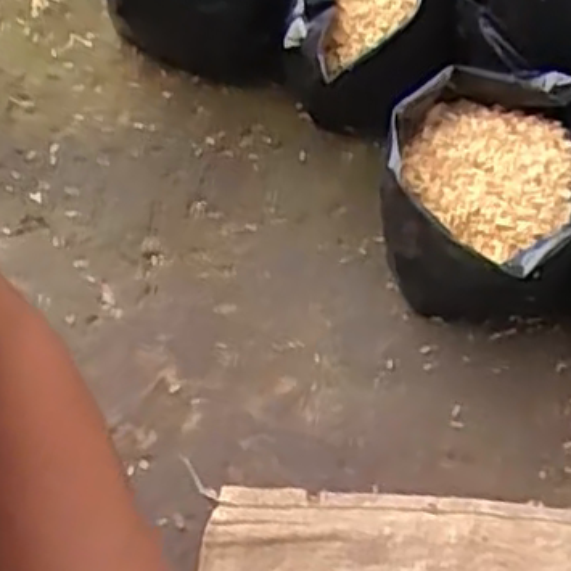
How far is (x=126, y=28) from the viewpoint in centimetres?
87.1

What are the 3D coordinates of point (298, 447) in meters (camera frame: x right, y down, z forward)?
(0.009, 0.109, 0.692)

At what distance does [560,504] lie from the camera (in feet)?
2.192

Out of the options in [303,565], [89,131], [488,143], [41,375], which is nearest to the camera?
[41,375]

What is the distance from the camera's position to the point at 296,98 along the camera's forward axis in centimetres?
84.7

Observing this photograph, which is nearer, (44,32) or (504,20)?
(504,20)

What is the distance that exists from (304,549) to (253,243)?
252 mm

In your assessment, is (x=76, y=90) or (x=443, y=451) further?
(x=76, y=90)

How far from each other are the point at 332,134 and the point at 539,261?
25.3 centimetres

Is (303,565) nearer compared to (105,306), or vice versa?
(303,565)

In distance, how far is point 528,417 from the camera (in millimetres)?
702

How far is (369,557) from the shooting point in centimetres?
64.3

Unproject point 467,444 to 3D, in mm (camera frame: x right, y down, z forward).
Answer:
(124, 108, 695)

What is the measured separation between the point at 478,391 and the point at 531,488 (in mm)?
78

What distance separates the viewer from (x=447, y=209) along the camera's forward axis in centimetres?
70.3

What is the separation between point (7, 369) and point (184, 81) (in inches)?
20.83

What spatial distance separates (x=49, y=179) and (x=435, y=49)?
32.0 centimetres

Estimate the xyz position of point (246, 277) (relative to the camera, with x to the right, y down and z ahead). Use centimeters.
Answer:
(-2.9, -0.6, 78.5)

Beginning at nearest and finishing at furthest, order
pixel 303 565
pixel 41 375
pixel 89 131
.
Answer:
pixel 41 375, pixel 303 565, pixel 89 131

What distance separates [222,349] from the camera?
0.748 metres

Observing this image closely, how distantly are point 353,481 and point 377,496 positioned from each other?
0.020m

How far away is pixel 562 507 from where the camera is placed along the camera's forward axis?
0.667 metres

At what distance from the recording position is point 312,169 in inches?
32.78
